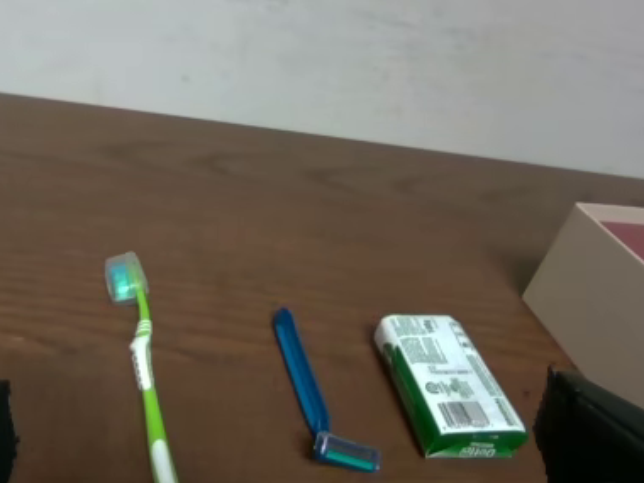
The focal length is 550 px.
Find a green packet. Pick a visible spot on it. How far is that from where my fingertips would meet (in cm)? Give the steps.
Where the fingertips would meet: pixel (259, 405), depth ≈ 9.5 cm
Green packet: pixel (448, 387), depth ≈ 30.3 cm
Ahead = object depth - fingertip depth = 30.3 - 9.5 = 20.8 cm
Right of the fingertips ≈ 10.2 cm
Down from the fingertips ≈ 6.4 cm
Distance = √(ahead² + right² + down²) = √(20.8² + 10.2² + 6.4²) = 24.0 cm
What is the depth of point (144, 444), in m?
0.267
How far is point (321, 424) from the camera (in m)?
0.289
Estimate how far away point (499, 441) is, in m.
0.289
